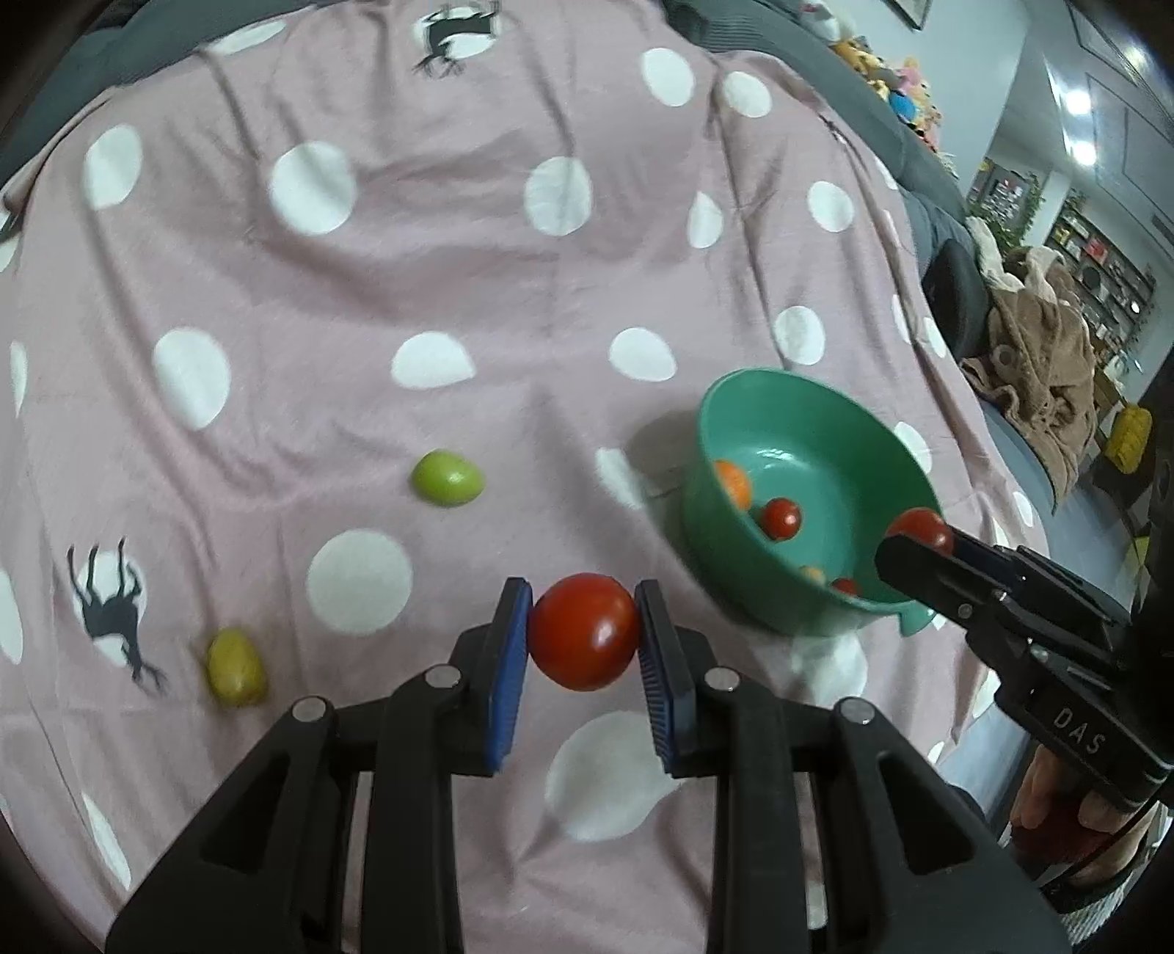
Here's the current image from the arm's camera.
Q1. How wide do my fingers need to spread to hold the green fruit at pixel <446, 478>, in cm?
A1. about 4.3 cm

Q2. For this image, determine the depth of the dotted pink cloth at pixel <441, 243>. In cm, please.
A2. about 29.5 cm

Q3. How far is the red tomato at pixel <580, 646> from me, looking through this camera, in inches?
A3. about 3.9 in

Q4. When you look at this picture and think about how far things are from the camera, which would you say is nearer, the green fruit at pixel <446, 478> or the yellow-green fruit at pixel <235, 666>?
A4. the yellow-green fruit

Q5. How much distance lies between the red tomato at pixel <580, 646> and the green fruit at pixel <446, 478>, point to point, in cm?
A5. about 19.4 cm

